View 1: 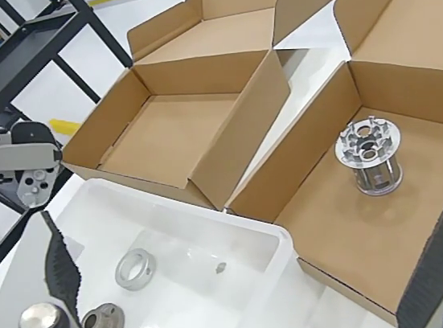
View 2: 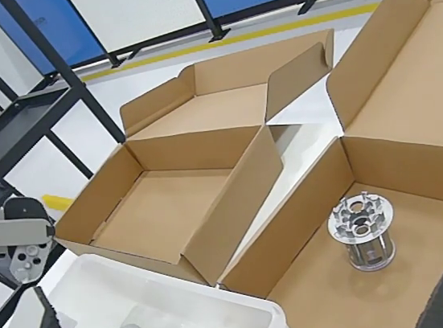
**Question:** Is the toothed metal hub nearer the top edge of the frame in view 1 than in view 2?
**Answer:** yes

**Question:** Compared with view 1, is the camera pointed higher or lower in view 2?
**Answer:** higher

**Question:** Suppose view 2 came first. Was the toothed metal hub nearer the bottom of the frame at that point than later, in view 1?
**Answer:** yes

